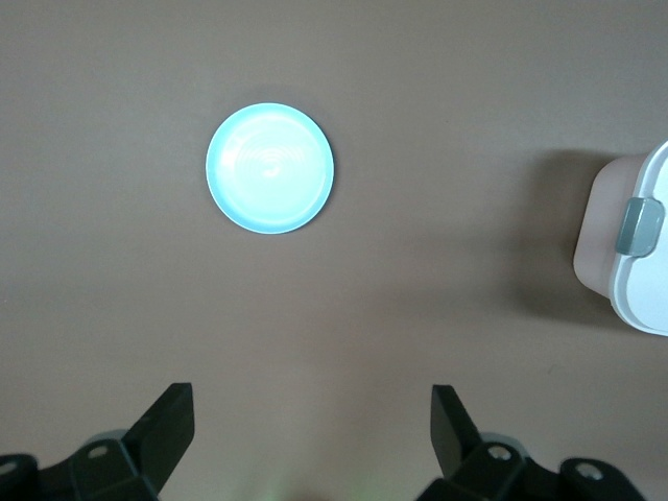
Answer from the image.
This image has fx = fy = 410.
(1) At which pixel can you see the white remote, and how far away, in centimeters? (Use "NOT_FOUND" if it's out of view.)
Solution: NOT_FOUND
